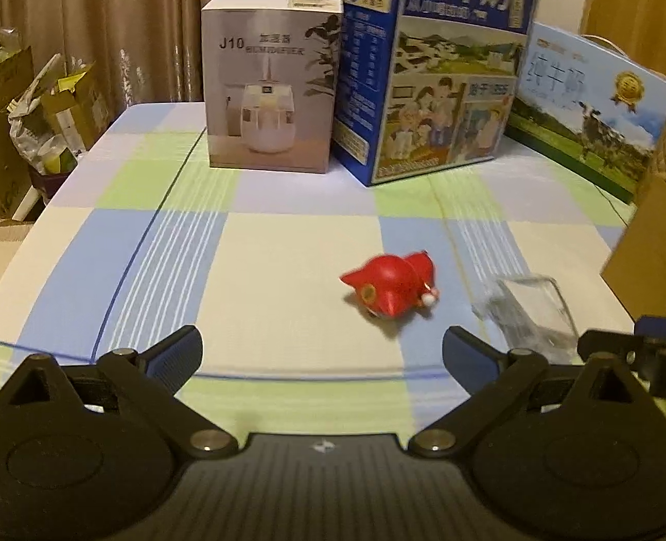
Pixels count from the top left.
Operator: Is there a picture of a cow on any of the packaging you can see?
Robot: Yes, there is a cow pictured on one of the boxes.
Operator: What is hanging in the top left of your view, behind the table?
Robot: A brown curtain
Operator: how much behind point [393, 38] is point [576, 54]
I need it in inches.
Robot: About 4.5 in further away.
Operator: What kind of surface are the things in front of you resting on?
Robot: A table with a checked tablecloth
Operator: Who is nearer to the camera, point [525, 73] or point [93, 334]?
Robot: Point [93, 334] sits closer.
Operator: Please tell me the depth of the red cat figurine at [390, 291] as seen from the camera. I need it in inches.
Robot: It's about 10.1 in away.
